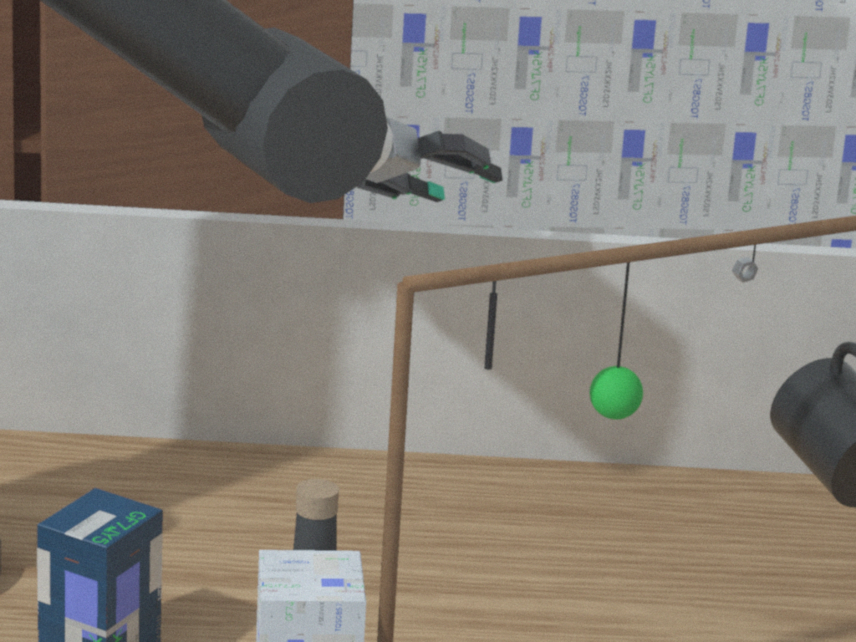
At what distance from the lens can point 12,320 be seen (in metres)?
2.249

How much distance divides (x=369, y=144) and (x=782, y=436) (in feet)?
1.326

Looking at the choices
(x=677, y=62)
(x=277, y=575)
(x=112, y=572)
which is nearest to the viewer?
(x=277, y=575)

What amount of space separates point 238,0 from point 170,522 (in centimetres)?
72.9

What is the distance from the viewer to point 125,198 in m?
2.660

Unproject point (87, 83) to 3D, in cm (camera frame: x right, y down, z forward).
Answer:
(-36.4, -25.4, 258.3)

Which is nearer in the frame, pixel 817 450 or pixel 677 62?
pixel 817 450

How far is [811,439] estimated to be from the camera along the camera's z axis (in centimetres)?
188.7

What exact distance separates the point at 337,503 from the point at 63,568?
266 millimetres

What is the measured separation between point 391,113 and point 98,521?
2.460 meters

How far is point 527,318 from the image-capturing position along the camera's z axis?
2244mm

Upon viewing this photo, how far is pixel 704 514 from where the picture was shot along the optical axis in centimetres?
221.5

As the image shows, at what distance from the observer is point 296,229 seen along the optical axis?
7.253 feet

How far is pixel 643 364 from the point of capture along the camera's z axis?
7.420 feet

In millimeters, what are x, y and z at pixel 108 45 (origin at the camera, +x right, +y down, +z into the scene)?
(-248, -213, 1872)

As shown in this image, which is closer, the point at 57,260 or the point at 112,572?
the point at 112,572

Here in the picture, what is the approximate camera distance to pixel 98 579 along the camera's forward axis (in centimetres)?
184.6
